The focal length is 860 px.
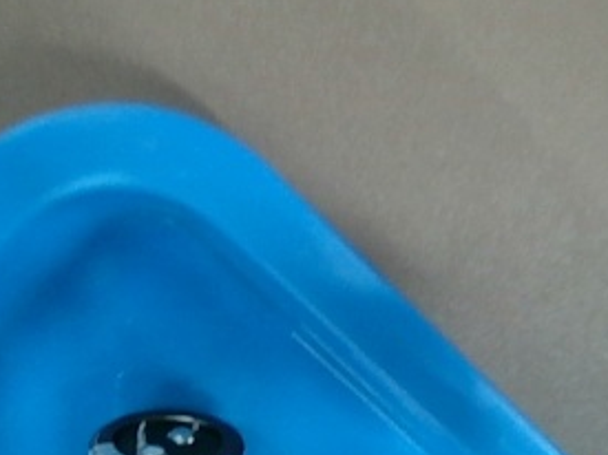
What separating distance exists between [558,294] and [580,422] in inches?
1.29

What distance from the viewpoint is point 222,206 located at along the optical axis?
146 mm

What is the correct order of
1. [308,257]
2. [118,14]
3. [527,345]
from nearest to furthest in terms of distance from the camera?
[308,257]
[118,14]
[527,345]

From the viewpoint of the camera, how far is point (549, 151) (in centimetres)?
18.2

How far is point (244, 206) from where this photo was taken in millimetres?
147

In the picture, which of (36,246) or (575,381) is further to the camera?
(575,381)

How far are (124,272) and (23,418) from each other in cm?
3.9

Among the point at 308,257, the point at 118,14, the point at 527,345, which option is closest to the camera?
the point at 308,257

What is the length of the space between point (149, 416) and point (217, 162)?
0.211 ft

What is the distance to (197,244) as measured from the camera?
17.8cm

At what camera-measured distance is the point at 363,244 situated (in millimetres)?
183

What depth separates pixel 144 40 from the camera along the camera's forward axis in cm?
17.1

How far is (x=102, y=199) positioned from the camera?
5.87 inches

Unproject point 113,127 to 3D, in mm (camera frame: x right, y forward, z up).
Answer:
(-31, 142, 16)

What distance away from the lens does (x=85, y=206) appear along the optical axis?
14.9 cm

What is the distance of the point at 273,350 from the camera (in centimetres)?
18.5

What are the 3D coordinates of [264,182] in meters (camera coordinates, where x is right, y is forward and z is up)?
(-0.006, 0.146, 0.008)

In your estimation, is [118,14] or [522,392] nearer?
[118,14]

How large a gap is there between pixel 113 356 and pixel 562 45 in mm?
115

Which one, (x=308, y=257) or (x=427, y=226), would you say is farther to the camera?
(x=427, y=226)

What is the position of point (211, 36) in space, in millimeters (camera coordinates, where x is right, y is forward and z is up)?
(-18, 172, 38)

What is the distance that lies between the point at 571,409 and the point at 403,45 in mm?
93
